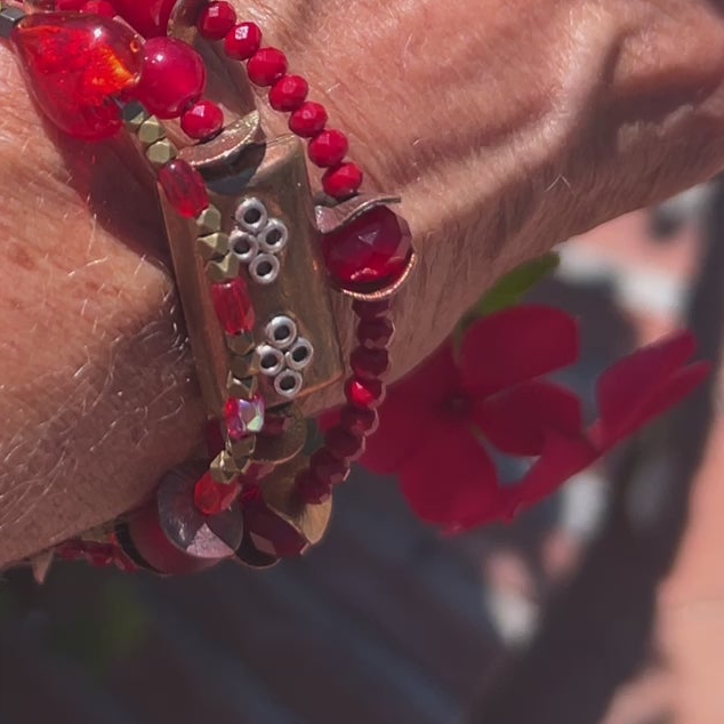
What is the true length of the red periwinkle flower near (514, 413), not its size in pixels in centimeters?
=> 4.2
I need the width of the large red glass bead near (79, 70). (in centimeters)
=> 1.2
Tell me the distance from the viewpoint to the wrap bracelet near (214, 201). (in centimeters)
=> 24.7
How far do you reckon the wrap bracelet near (214, 201) is from the large red glass bead near (79, 70) in centimeters?
=> 1.9
